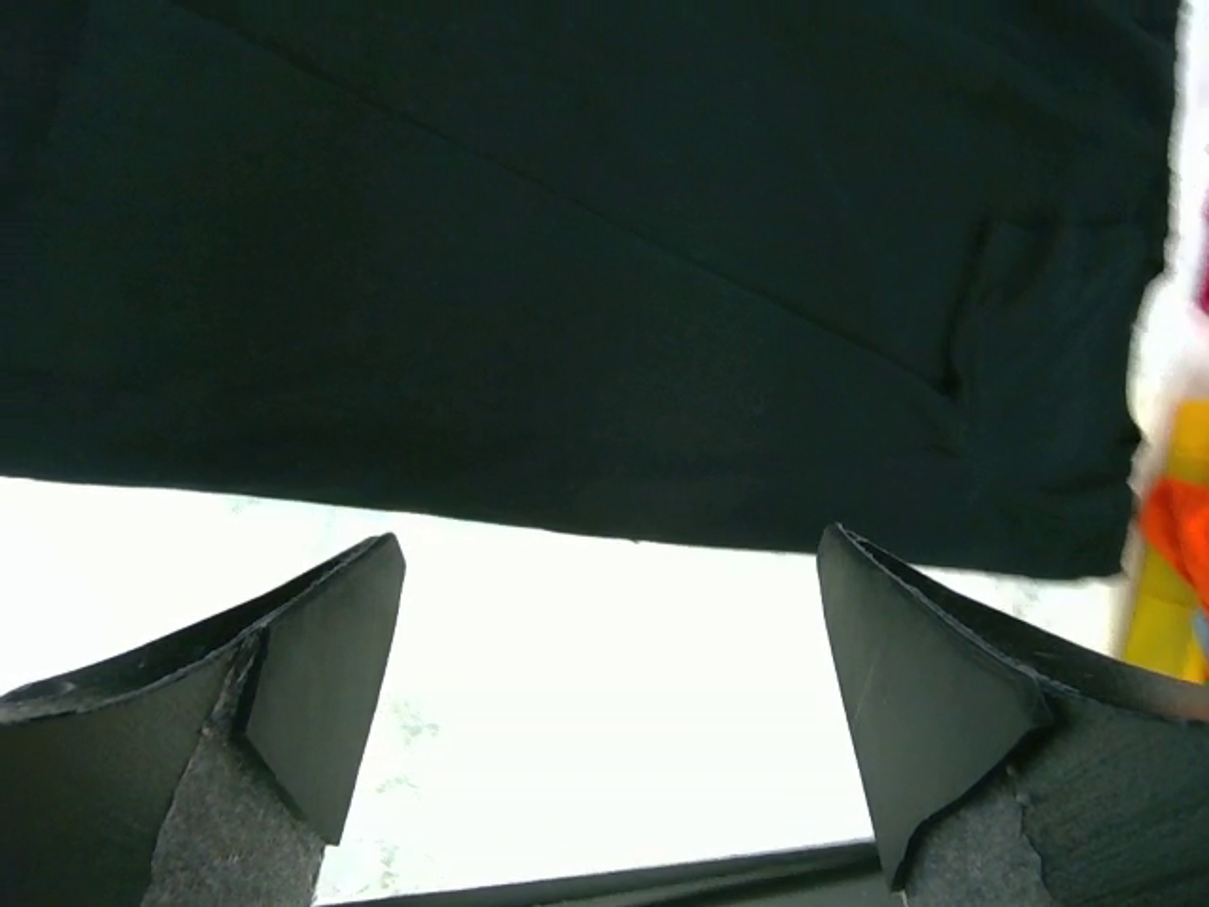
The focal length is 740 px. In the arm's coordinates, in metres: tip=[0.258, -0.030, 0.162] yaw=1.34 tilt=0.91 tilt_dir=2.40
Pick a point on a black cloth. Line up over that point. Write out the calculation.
Black cloth: pixel (737, 274)
Where the gripper would land: (396, 467)
Offset right in the picture ≈ 0.162 m
Offset up in the picture ≈ 0.080 m
Picture right, in the arm's axes = (cos(yaw), sin(yaw)) = (cos(1.34), sin(1.34)) = (0.229, 0.973)
Picture up, in the arm's axes = (-sin(yaw), cos(yaw)) = (-0.973, 0.229)
Move = offset right * picture right + offset up * picture up = 0.162 * (0.229, 0.973) + 0.080 * (-0.973, 0.229) = (-0.041, 0.176) m
New position = tip + move = (0.258, -0.030) + (-0.041, 0.176) = (0.217, 0.146) m
Length of the move = sqrt((-0.041)^2 + 0.176^2) = 0.181 m
Lined up to begin with (within 0.02 m)? 0.181 >= 0.02, so no
